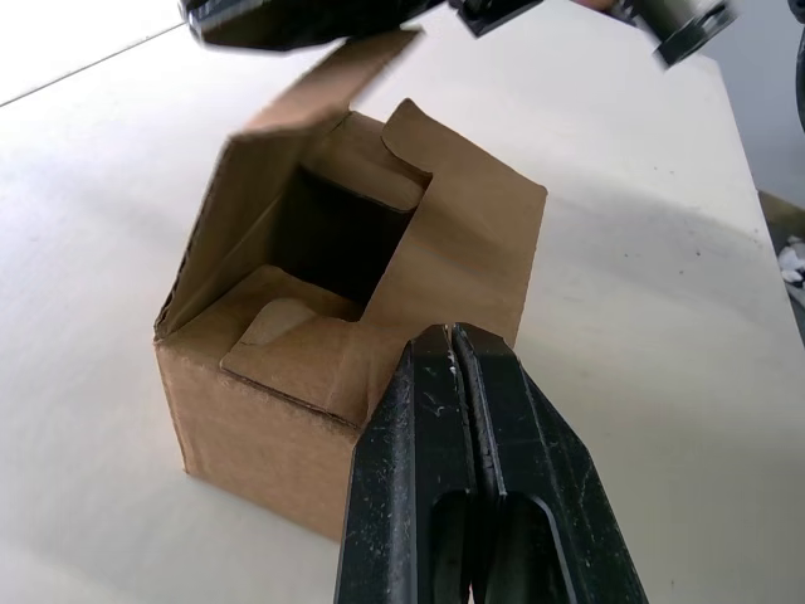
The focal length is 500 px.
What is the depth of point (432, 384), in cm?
6.9
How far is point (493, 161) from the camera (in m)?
0.150
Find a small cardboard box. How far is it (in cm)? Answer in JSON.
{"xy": [297, 317], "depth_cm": 9.7}
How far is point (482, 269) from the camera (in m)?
0.124
